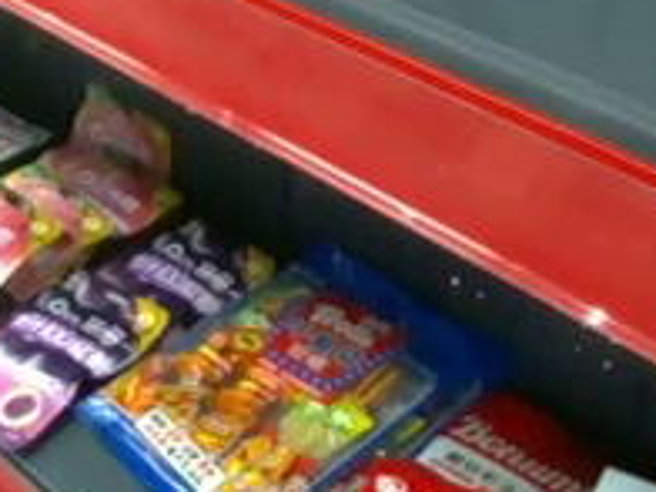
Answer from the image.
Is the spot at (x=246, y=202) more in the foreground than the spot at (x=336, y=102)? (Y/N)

N.

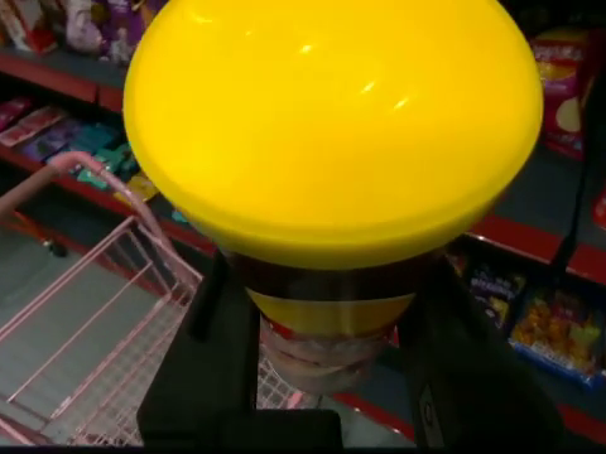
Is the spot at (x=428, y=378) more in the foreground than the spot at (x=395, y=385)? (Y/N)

Y.

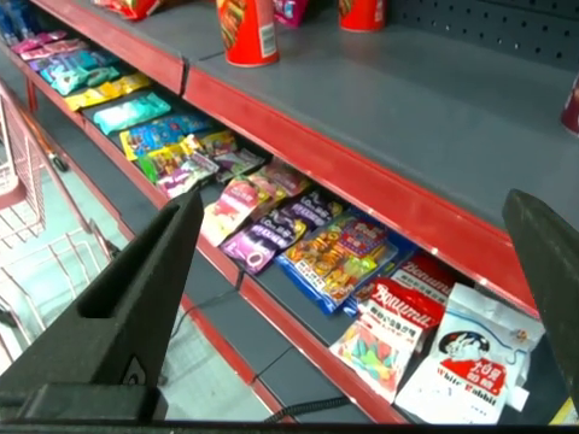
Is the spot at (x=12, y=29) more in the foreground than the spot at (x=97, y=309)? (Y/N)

N.

